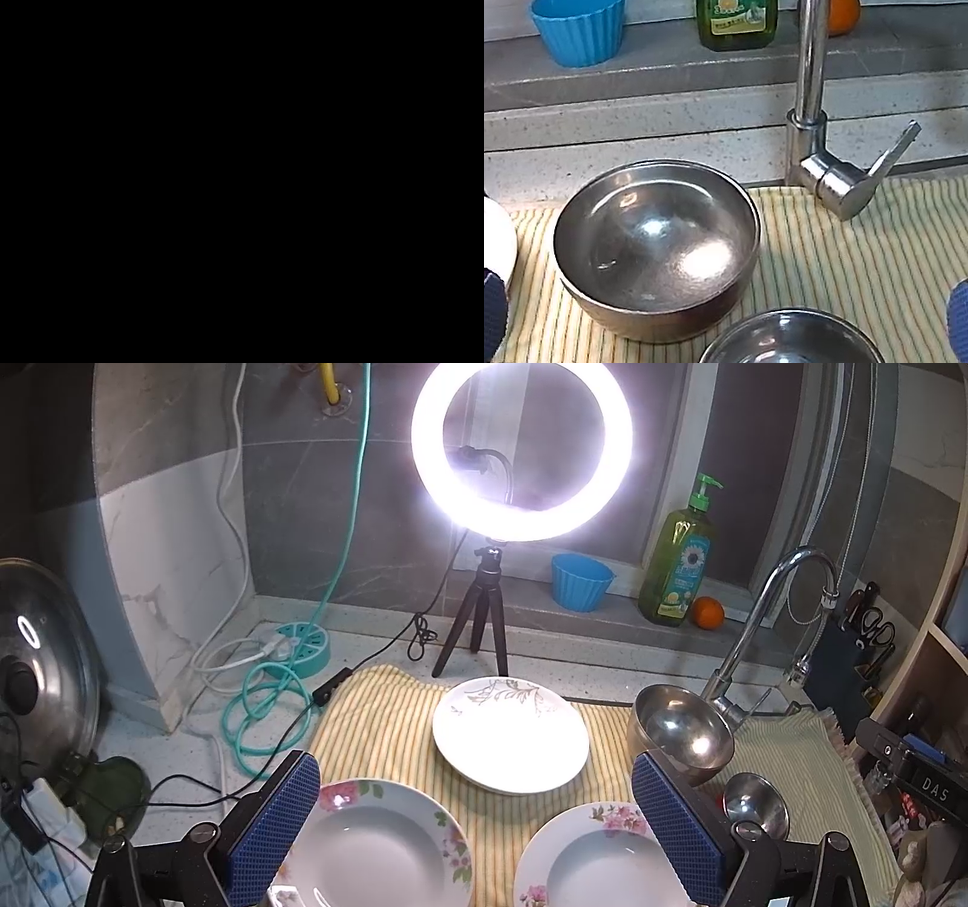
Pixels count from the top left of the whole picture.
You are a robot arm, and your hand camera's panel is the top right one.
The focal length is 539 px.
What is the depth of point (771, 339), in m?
0.31
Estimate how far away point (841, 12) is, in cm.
58.9
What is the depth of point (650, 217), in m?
0.40
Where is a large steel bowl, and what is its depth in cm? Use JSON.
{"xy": [655, 247], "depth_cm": 38.7}
